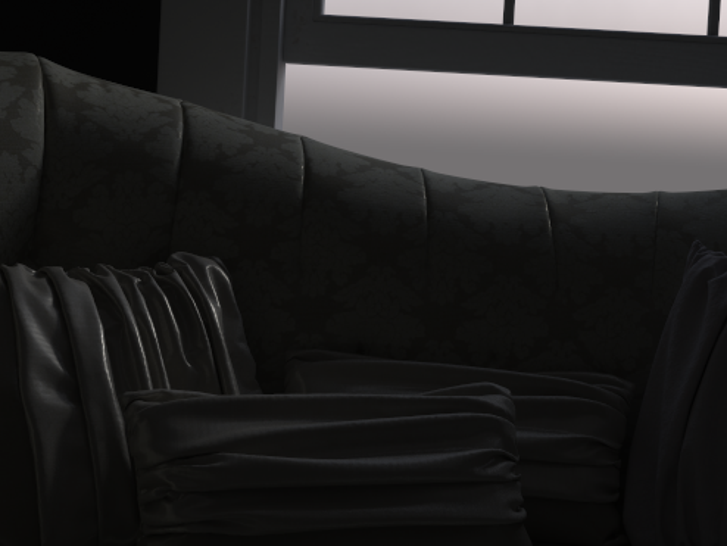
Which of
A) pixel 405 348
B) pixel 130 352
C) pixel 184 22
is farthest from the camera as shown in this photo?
pixel 184 22

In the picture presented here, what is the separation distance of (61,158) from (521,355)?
788mm

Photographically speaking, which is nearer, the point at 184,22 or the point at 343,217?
the point at 343,217

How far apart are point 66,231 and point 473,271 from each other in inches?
25.2

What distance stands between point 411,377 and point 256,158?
47 cm

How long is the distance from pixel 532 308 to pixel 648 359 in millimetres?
201

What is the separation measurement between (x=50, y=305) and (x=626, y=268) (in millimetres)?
897

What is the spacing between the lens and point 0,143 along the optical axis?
200 cm

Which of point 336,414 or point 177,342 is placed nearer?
point 336,414

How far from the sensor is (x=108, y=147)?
2.10 m

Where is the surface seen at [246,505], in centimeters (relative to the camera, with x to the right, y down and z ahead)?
(-14, 28, 161)

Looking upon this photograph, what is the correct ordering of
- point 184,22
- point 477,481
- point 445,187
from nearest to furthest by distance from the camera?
point 477,481 → point 445,187 → point 184,22

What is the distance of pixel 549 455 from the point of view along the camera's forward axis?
6.14 feet

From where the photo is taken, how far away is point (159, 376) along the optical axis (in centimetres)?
183

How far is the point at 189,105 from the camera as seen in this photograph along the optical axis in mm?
2267

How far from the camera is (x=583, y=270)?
6.89 ft

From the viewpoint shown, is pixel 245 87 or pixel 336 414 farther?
pixel 245 87

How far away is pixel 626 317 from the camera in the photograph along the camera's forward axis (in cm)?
207

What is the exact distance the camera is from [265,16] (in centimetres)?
267

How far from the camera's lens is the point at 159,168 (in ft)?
6.93

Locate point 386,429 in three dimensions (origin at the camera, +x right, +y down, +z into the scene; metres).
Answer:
(0.03, 0.20, 1.71)

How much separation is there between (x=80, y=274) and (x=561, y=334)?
0.75m

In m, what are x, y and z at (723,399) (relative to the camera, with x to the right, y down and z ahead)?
(0.51, 0.18, 1.82)
